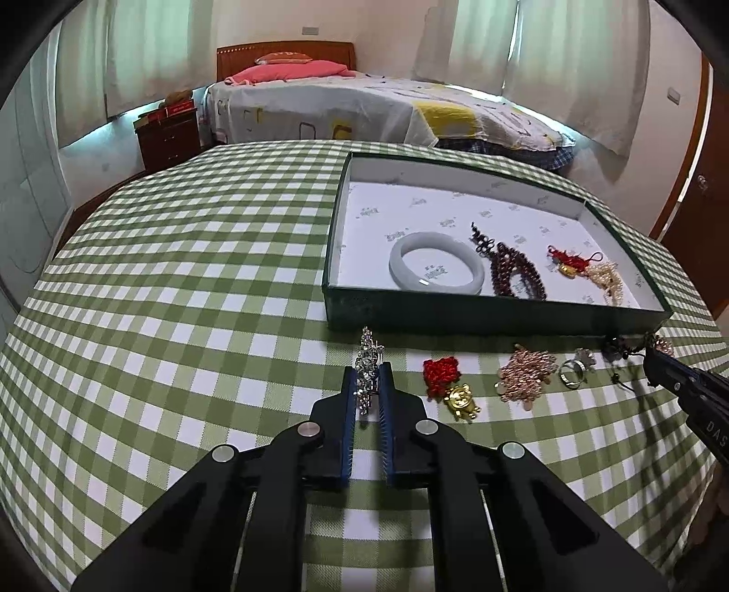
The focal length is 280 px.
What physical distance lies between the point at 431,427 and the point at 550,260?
0.233 m

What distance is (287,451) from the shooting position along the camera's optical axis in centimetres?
6.4

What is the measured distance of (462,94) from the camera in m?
1.121

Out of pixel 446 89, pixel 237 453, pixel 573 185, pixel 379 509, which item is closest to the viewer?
pixel 237 453

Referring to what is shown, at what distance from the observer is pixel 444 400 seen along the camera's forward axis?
0.440ft

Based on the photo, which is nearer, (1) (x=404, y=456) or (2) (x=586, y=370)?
(1) (x=404, y=456)

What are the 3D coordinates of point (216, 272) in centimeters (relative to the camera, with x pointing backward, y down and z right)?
(-18.3, -2.4, -11.2)

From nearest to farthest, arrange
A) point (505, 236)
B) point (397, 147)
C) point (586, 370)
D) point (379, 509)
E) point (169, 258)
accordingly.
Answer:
point (379, 509) → point (586, 370) → point (169, 258) → point (505, 236) → point (397, 147)

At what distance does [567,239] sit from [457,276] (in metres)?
0.192

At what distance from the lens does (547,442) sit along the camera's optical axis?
0.117 metres

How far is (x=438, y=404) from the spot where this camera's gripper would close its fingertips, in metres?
0.039

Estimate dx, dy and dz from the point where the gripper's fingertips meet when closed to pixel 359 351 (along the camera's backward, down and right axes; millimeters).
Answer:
(-20, -9, -5)

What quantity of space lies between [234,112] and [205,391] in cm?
156.3

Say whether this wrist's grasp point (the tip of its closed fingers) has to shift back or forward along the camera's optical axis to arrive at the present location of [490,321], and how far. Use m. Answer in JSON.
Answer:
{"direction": "forward", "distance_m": 0.020}

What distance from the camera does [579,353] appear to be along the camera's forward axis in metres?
0.145

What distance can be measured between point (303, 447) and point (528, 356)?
141 mm

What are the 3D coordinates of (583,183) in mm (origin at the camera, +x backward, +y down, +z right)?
(-1237, -759, 1340)

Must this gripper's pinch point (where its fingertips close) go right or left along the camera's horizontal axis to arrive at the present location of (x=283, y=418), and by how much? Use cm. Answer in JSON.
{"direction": "left", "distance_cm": 4.1}

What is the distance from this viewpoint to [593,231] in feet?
0.907

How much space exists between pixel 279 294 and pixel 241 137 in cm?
141.0

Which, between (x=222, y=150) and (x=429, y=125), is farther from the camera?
(x=429, y=125)

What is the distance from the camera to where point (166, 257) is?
192 mm

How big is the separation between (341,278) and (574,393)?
0.174m

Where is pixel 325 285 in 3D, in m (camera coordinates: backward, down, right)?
(-0.132, -0.009, -0.020)

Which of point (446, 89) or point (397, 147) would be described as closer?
point (397, 147)

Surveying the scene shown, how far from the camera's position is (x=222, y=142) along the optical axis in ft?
4.616

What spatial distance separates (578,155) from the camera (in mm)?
1171
